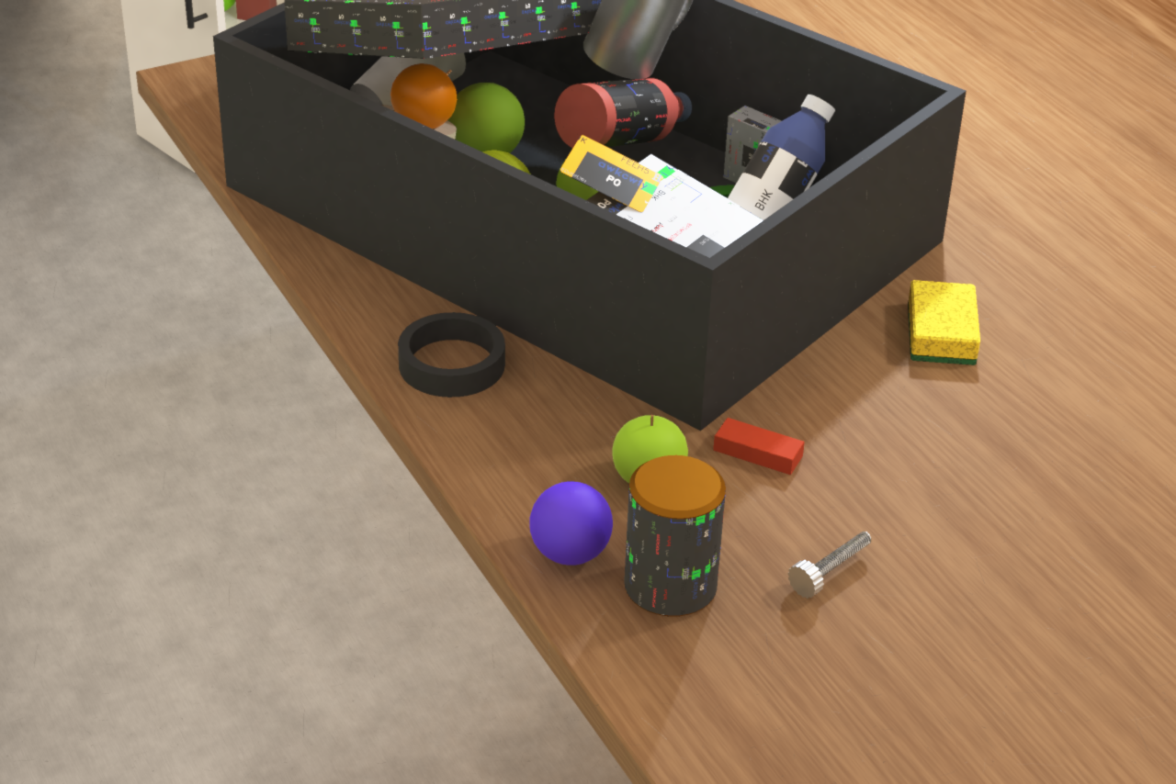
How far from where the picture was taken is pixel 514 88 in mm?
2303

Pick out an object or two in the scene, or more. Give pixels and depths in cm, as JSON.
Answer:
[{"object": "card", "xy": [611, 173], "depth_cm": 195.3}, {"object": "bottle", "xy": [785, 161], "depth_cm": 196.7}]

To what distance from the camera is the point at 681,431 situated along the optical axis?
1.842 m

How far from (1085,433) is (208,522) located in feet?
4.454

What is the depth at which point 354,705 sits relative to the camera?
2563 mm

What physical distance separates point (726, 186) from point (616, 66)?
6.39 inches

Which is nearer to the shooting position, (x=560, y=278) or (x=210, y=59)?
(x=560, y=278)

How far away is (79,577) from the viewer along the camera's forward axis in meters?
2.728

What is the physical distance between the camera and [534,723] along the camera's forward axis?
8.356ft

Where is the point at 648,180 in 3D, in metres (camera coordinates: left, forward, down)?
(-0.056, 1.961, -0.197)

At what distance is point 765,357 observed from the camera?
188.5cm

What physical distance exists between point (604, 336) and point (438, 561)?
0.969 m

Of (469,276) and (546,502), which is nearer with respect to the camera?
(546,502)

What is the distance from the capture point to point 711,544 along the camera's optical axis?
162.1cm

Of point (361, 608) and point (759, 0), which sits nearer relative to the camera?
point (759, 0)

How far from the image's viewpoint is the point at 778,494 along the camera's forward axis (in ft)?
5.833

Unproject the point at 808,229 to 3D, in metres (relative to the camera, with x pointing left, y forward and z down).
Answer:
(-0.193, 1.847, -0.142)

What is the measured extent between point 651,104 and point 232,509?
104.2 centimetres
